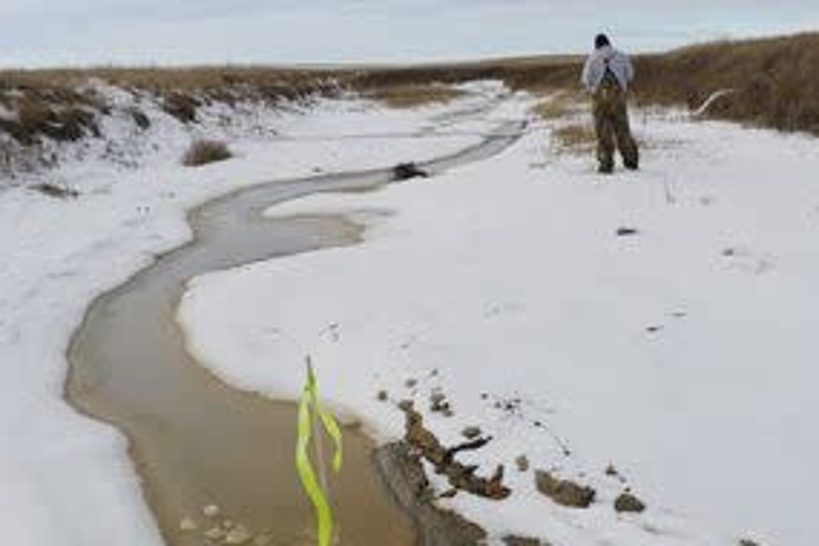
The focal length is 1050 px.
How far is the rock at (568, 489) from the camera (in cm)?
598.8
